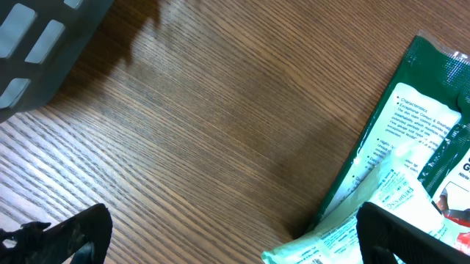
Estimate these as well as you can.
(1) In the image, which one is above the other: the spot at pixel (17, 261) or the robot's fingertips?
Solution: The robot's fingertips.
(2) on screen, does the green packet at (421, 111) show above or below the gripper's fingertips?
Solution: Above.
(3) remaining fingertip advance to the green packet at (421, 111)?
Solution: About 9.5cm.
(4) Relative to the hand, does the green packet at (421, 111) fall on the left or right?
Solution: Right.
